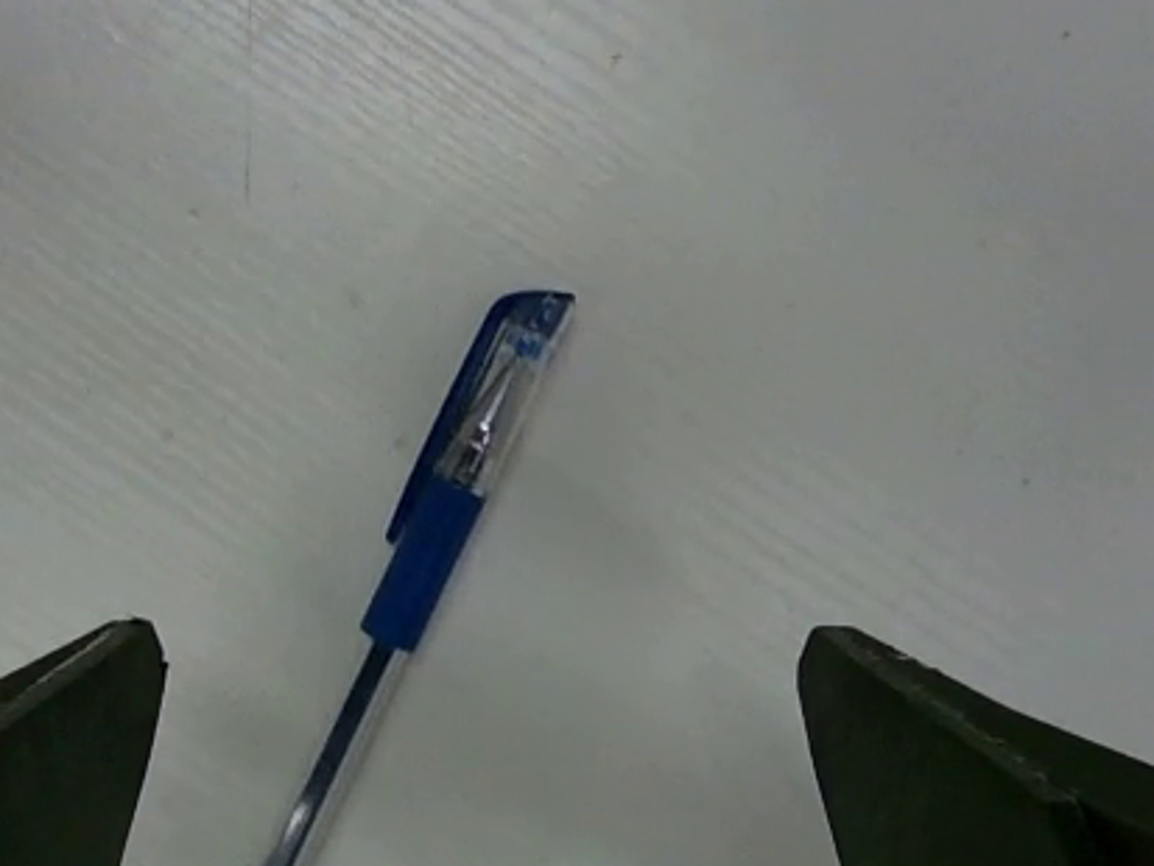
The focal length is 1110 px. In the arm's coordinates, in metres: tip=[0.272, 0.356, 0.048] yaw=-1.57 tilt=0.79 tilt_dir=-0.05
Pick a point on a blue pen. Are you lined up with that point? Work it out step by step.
Blue pen: at (487, 403)
Going straight down, the gripper lands at: (466, 600)
Gap right in the image ≈ 0.004 m
Gap up in the image ≈ 0.034 m
Image right, in the arm's axes = (cos(yaw), sin(yaw)) = (cos(-1.57), sin(-1.57)) = (0.001, -1.000)
Image up, in the arm's axes = (-sin(yaw), cos(yaw)) = (1.000, 0.001)
Move = gap right × image right + gap up × image up = 0.004 × (0.001, -1.000) + 0.034 × (1.000, 0.001) = (0.034, -0.004) m
Goal = tip + move = (0.272, 0.356) + (0.034, -0.004) = (0.306, 0.352) m
Distance to move = √(0.034² + (-0.004)²) = 0.034 m
Lined up (within 0.02 m)? 0.034 ≥ 0.02, so no
